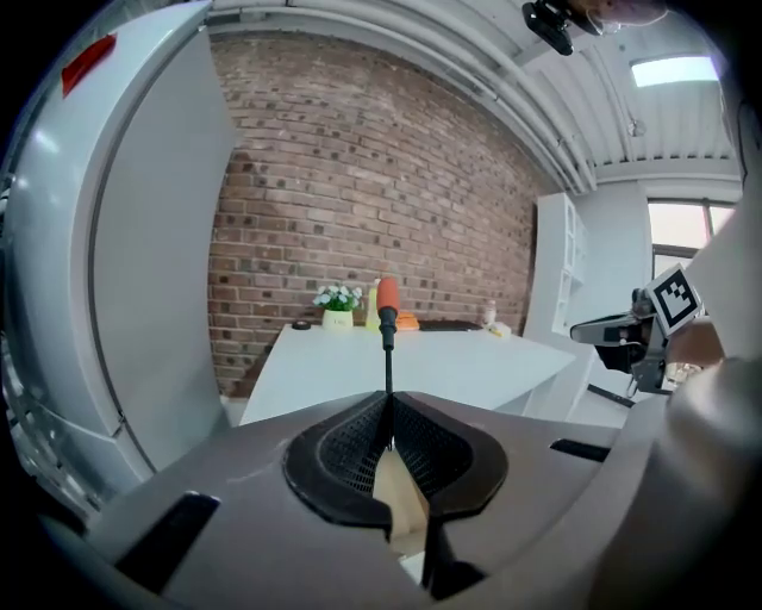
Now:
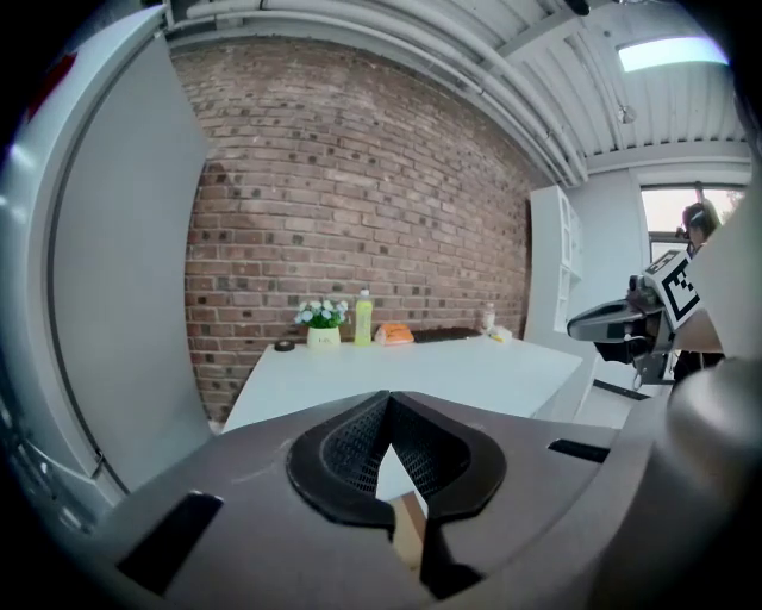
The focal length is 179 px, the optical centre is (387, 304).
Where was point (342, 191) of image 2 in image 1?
[361, 187]
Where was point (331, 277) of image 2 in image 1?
[347, 265]
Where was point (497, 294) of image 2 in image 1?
[499, 293]
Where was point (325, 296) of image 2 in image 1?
[341, 282]
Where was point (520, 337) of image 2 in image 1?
[520, 334]
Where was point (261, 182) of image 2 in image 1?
[286, 174]
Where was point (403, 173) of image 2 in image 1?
[417, 173]
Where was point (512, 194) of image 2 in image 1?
[520, 199]
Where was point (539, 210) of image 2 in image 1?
[546, 215]
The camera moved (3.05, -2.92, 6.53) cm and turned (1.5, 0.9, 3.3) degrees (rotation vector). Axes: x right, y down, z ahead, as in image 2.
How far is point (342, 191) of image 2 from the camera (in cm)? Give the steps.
Match in image 1: (361, 187)
Lens distortion: too large to triangulate
Estimated depth ~ 66.4 cm
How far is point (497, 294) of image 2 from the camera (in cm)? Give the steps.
Match in image 1: (499, 293)
Lens distortion: too large to triangulate
Estimated depth ~ 116.5 cm
